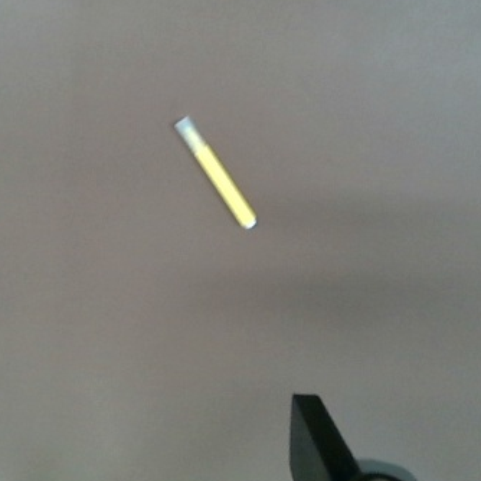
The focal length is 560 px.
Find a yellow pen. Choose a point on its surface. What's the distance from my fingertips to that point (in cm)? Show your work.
Where the fingertips would meet: pixel (132, 408), depth ≈ 16.4 cm
Yellow pen: pixel (202, 151), depth ≈ 56.2 cm
Ahead = object depth - fingertip depth = 56.2 - 16.4 = 39.8 cm
Right of the fingertips ≈ 4.4 cm
Down from the fingertips ≈ -11.3 cm
Straight-line distance = sqrt(ahead^2 + right^2 + down^2) = sqrt(39.8^2 + 4.4^2 + (-11.3)^2) = 41.6 cm
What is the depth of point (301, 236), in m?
0.59
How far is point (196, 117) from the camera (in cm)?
55.6
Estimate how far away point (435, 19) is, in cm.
54.3
